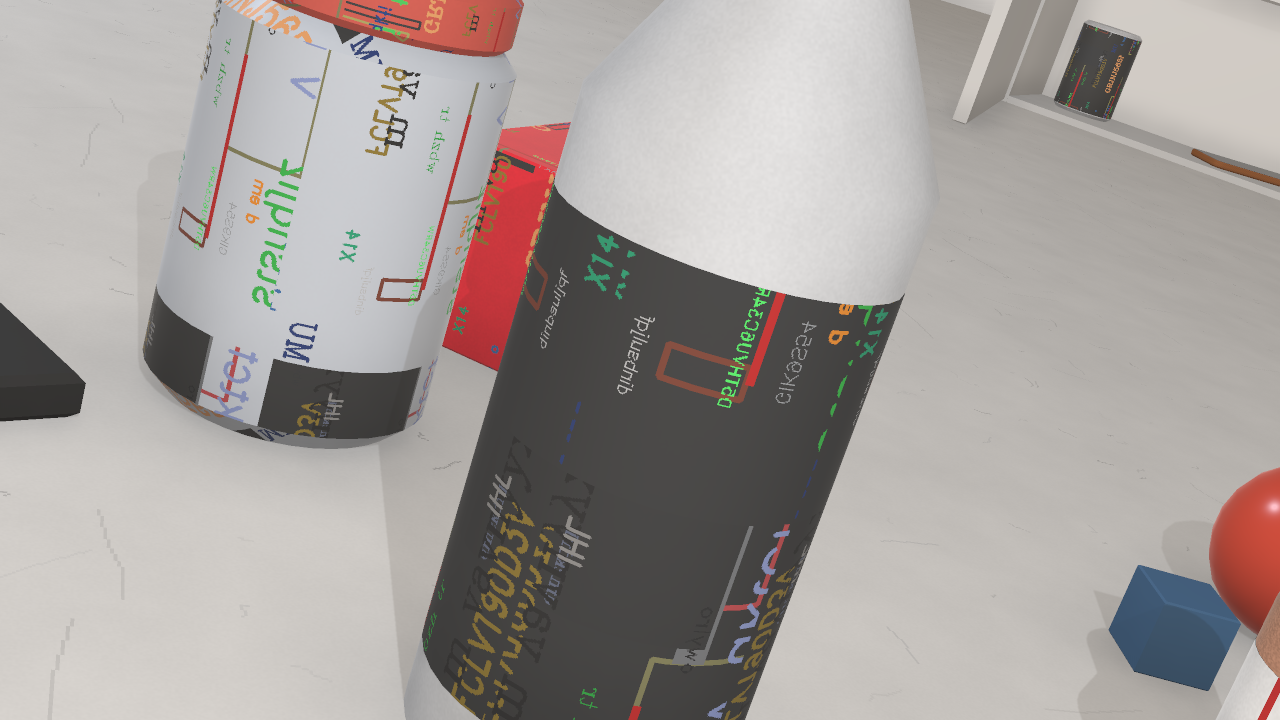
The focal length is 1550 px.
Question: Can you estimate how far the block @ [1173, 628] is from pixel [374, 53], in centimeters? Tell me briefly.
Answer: Around 25.9 centimeters, point to point.

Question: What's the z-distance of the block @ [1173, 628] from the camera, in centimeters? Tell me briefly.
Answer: 41.9 centimeters from the camera.

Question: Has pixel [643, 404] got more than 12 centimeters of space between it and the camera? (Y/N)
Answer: Y.

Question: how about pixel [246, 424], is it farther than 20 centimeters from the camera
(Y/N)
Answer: Y.

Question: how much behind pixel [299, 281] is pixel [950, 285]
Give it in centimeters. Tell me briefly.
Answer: I'd say 43.8 centimeters.

